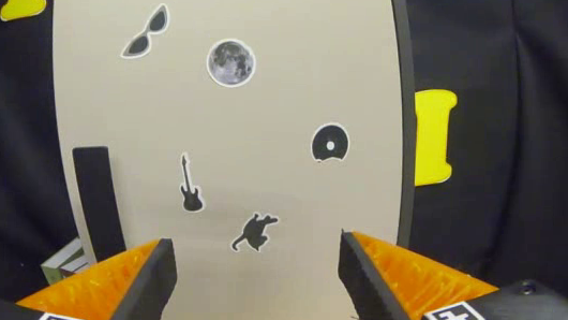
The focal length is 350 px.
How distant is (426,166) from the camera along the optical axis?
975 millimetres

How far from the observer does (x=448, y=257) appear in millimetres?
1087

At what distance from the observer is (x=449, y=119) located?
0.940m

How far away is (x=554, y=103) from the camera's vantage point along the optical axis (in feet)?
2.721

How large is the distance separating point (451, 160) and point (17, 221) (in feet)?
4.240

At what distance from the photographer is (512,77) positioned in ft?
3.031

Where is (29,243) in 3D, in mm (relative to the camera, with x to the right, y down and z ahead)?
(-731, 330, 822)

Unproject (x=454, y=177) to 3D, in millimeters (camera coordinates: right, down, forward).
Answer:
(525, 84, 999)

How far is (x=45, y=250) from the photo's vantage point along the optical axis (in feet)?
2.756

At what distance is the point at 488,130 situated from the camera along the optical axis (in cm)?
96.5

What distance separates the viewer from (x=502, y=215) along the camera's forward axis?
3.494ft

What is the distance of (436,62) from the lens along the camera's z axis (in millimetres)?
889

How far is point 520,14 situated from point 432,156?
0.601 meters

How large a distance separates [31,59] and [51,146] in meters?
0.266

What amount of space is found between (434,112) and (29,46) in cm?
112.5

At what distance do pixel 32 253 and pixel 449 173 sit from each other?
1280 millimetres

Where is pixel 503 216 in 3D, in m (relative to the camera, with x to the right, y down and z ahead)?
(0.769, 0.268, 1.060)

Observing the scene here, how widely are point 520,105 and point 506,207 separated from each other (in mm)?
400

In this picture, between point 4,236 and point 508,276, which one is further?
point 508,276
